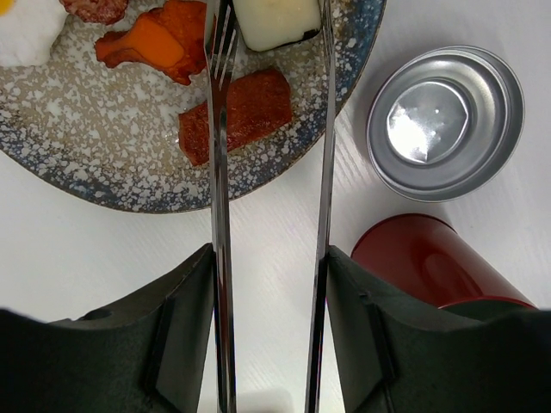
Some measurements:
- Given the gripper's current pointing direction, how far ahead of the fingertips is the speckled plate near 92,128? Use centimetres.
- Still 9.8 centimetres.
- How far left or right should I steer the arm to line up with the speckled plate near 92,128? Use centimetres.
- Roughly 11.9 centimetres left for the speckled plate near 92,128.
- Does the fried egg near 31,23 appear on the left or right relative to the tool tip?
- Left.
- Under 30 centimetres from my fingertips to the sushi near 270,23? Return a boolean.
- true
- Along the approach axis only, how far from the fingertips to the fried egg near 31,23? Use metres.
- It's 0.109 metres.
